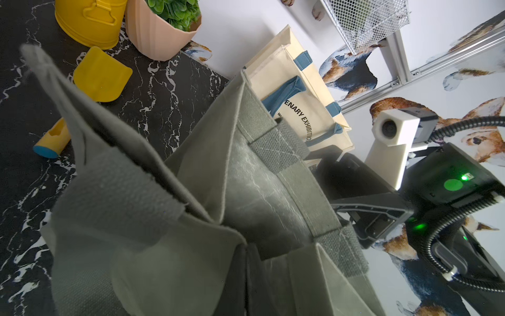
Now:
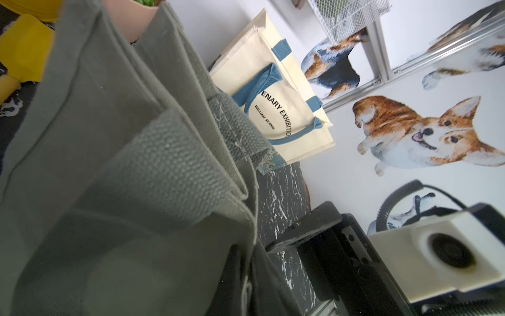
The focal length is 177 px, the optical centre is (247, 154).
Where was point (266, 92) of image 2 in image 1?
[289, 101]
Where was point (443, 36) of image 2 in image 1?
[465, 37]
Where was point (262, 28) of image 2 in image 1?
[288, 45]
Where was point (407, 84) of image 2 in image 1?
[426, 86]
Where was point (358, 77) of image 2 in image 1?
[376, 79]
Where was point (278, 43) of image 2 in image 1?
[300, 55]
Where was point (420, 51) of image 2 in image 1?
[441, 53]
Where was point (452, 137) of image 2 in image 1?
[475, 139]
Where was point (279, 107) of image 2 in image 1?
[301, 114]
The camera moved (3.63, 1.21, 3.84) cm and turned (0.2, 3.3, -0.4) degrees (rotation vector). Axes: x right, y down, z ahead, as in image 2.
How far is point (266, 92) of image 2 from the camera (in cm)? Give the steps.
In image 1: (289, 101)
Lens distortion: small
With the camera's turn undone = (289, 101) rotated by (-0.2, -3.3, 0.4) degrees = (279, 103)
Parallax in x = 279 − 266 = 13 px
Pixels from centre = 279 − 247 = 32 px
Depth = (focal length × move right − pixels from centre × move ahead) / parallax = (177 × 3.63 − 32 × 3.84) / 13 = (642.51 − 122.88) / 13 = 519.63 / 13 = 40.0 cm
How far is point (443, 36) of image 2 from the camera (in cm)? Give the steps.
In image 1: (465, 37)
Lens distortion: small, but non-square pixels can throw off triangulation
Estimated depth ≈ 57.6 cm
